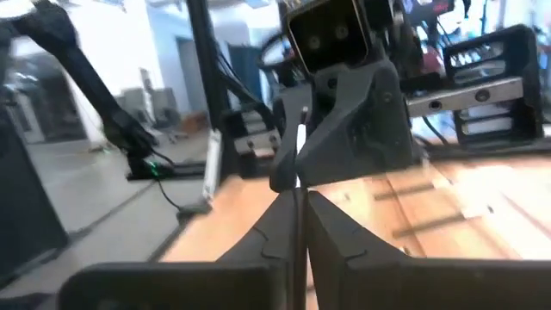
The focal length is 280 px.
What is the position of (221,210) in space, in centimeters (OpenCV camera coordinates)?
(-9.0, 9.5, 48.8)

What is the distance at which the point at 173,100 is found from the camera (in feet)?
15.23

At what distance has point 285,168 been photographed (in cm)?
12.8

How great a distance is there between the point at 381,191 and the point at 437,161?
0.574 ft

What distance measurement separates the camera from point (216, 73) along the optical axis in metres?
0.57

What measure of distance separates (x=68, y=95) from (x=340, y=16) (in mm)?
5168

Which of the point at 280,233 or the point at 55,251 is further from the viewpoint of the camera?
the point at 55,251

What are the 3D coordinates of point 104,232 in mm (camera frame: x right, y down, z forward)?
(-1315, 600, 2167)

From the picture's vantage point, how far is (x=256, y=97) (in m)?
0.58

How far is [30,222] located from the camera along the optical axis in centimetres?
180.8

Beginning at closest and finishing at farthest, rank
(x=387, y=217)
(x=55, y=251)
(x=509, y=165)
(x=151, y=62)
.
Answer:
(x=387, y=217) → (x=509, y=165) → (x=55, y=251) → (x=151, y=62)

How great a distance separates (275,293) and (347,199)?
0.45 metres

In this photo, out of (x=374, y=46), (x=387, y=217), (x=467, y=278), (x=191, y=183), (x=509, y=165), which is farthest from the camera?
(x=191, y=183)

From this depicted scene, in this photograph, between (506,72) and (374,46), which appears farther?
(374,46)

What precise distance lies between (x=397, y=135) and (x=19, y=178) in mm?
2328

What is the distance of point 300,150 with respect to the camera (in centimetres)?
12.8

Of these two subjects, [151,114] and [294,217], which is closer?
[294,217]

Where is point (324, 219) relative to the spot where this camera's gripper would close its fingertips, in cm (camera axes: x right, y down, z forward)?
(0.4, 0.0, -2.8)

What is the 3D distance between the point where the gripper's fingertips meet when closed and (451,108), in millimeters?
112

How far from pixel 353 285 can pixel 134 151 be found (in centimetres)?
71.0

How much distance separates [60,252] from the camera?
1.96 m

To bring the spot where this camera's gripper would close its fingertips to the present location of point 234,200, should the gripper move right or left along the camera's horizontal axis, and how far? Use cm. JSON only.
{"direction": "left", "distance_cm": 8.2}

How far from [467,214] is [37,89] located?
17.151 ft

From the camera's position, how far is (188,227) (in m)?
0.45

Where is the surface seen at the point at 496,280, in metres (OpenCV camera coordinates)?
(0.028, 0.016, 0.035)

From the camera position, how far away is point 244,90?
0.58 meters

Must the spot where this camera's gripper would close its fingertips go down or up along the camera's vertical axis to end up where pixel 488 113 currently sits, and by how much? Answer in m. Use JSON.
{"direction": "up", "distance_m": 0.042}
